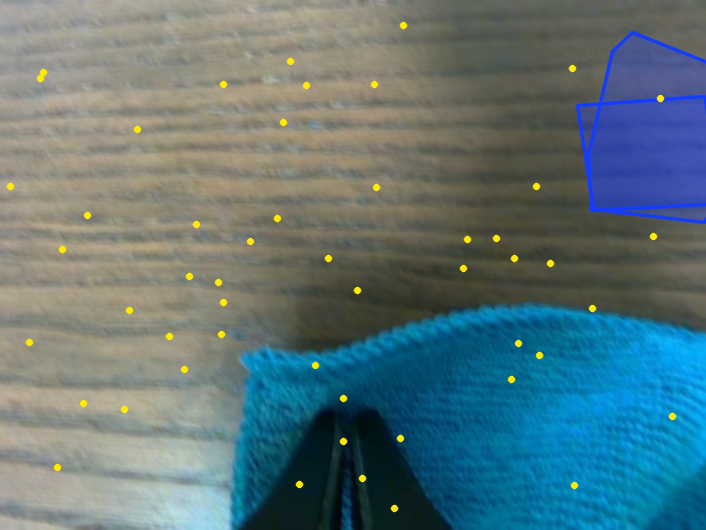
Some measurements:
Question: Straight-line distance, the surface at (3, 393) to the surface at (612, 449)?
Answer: It's about 13.1cm.

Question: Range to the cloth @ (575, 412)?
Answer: Around 9.2cm.

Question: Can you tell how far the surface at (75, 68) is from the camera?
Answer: Estimated at 11.7cm.

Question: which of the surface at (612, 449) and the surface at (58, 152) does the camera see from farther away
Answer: The surface at (58, 152).

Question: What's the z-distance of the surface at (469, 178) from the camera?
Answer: I'd estimate 10.3cm.

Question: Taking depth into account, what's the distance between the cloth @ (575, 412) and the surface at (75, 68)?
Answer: My estimate is 13.8cm.

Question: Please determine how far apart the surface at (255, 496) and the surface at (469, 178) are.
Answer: About 7.9cm.

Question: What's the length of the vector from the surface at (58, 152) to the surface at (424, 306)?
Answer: I'd say 9.5cm.

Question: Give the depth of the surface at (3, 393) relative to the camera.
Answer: Somewhere near 10.8cm.

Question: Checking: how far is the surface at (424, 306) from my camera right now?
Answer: The camera is 10.1cm from the surface at (424, 306).

